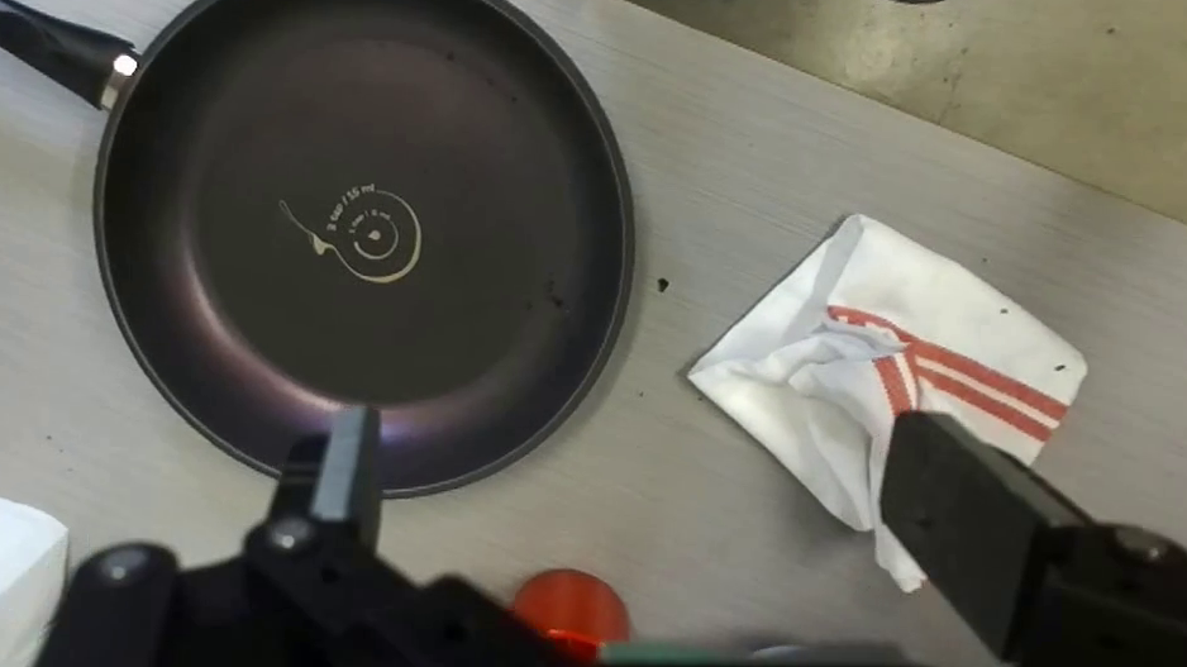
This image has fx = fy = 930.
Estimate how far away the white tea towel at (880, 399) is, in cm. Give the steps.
True size ≈ 15.0 cm
Opposite edges: (801, 480), (992, 287)
Size in the image = sqrt((992 - 801)^2 + (480 - 287)^2) = 272 px
Depth = focal length * true size / size in the image = 930 * 15.0 / 272 = 51.3 cm
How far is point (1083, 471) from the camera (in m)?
0.548
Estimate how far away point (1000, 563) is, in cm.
13.1
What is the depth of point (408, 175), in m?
0.565
